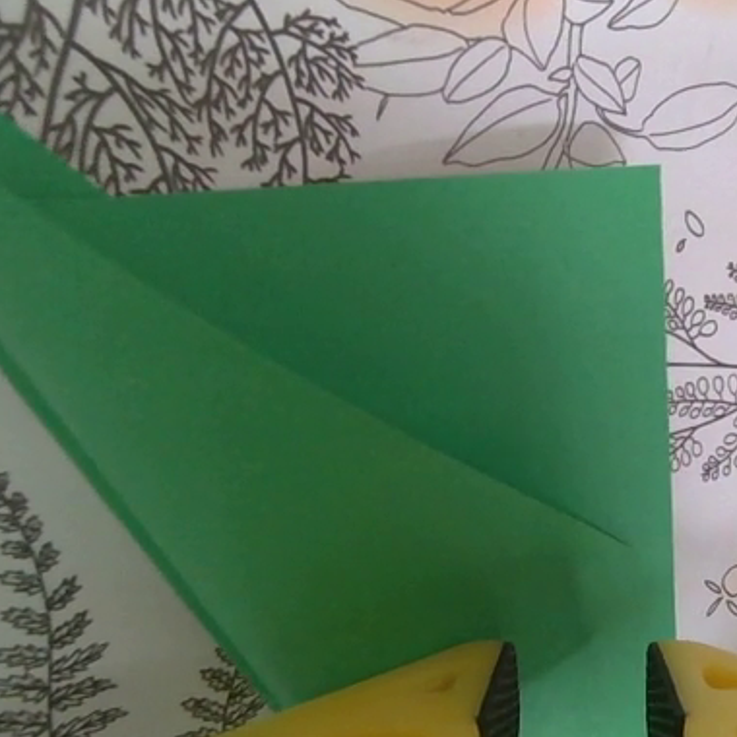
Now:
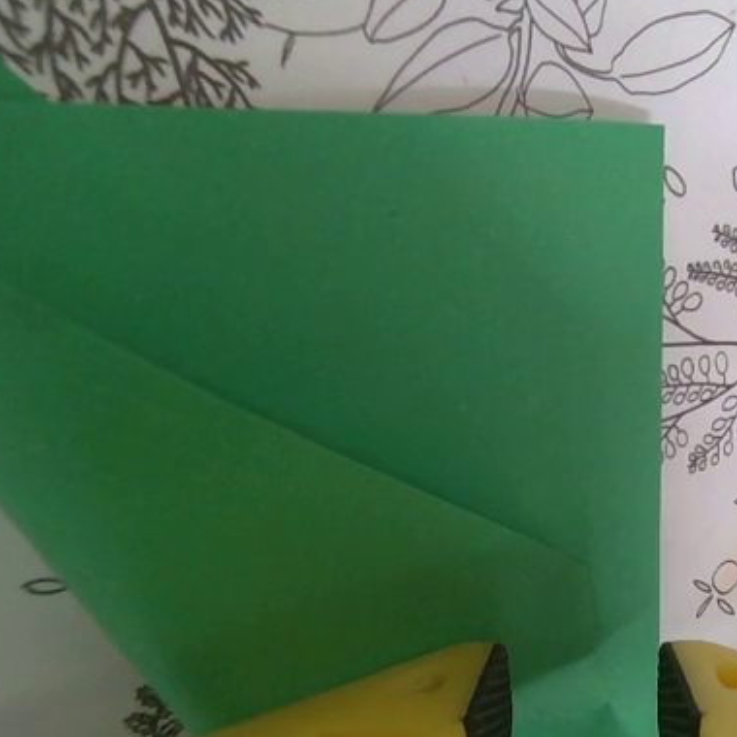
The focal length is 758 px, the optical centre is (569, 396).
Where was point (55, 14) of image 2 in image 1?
[214, 78]
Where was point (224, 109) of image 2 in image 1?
[331, 152]
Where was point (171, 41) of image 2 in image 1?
[295, 99]
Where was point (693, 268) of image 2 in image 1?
[709, 299]
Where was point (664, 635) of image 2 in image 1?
[675, 631]
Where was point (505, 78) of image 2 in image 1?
[553, 133]
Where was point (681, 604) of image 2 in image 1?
[693, 602]
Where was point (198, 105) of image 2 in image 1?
[311, 149]
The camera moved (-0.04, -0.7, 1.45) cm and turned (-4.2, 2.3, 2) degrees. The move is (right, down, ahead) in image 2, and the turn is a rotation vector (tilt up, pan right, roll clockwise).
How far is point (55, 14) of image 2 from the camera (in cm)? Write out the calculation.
Same point in image 1: (214, 78)
Lens distortion: small
Corrected for the turn = (214, 78) rotated by (4.2, -2.3, -2) degrees = (150, 17)
Parallax in x = 150 − 55 = 95 px
Pixels from centre = 150 − 569 = -419 px
Depth = (focal length × move right − pixels from centre × move ahead) ÷ parallax = (758 × (-0.04) − (-419) × 1.45) ÷ 95 = (-30.32 − (-607.55)) ÷ 95 = 577.23 ÷ 95 = 6.1 cm
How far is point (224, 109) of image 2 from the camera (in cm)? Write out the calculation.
Same point in image 1: (331, 152)
Lens distortion: small
Corrected for the turn = (331, 152) rotated by (4.2, -2.3, -2) degrees = (280, 95)
Parallax in x = 280 − 224 = 56 px
Pixels from centre = 280 − 569 = -289 px
Depth = (focal length × move right − pixels from centre × move ahead) ÷ parallax = (758 × (-0.04) − (-289) × 1.45) ÷ 56 = (-30.32 − (-419.05)) ÷ 56 = 388.73 ÷ 56 = 6.9 cm
